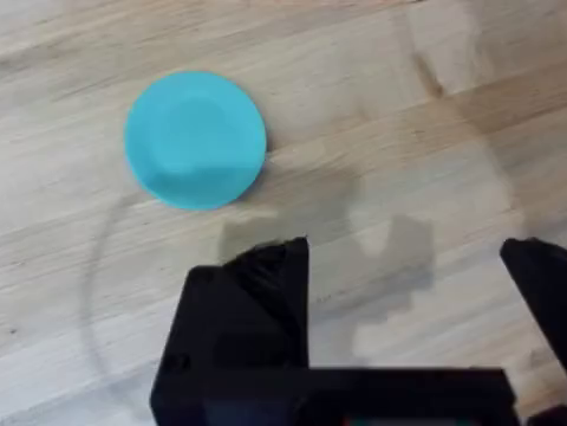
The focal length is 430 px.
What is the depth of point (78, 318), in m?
0.355
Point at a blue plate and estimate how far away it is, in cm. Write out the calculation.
Pixel: (195, 126)
Edge pixels: (125, 140), (265, 140)
Span in pixels = 265 − 125 = 140 px
True span ≈ 11.4 cm
Distance from the camera = focal length × true span / span in pixels = 430 × 11.4 / 140 = 35.0 cm
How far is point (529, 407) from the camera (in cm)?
41.5
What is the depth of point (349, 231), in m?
0.388
